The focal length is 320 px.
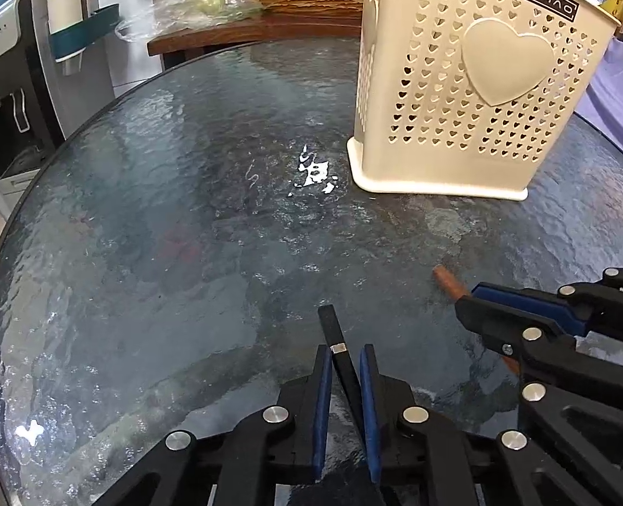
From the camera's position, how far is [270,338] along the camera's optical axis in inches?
5.40

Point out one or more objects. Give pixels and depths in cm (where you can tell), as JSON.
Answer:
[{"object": "black chopstick", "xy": [332, 325], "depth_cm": 14.1}, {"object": "round glass table", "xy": [166, 233]}, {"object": "cream perforated utensil basket", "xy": [452, 94], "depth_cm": 14.0}, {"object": "water dispenser", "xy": [10, 94]}]

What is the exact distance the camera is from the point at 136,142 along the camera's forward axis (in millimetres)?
245

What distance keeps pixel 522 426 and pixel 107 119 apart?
416 mm

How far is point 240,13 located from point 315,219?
2.246 ft

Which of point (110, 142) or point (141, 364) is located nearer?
point (141, 364)

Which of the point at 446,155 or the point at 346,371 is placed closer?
the point at 346,371

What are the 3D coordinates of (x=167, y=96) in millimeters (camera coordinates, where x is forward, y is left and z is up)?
(304, 166, 176)

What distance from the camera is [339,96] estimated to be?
289 millimetres

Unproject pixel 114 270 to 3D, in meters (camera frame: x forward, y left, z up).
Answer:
(0.160, 0.115, -0.008)

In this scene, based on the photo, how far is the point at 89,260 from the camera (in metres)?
0.164

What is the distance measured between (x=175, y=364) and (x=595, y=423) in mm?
155

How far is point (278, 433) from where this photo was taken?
0.233 feet

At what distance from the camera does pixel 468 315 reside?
0.420ft

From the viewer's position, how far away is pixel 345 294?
0.151 m

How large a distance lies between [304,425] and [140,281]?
0.125m

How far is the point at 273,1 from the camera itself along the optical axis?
0.557 metres

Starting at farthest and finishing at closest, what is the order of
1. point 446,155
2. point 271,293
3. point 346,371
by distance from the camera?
point 446,155, point 271,293, point 346,371
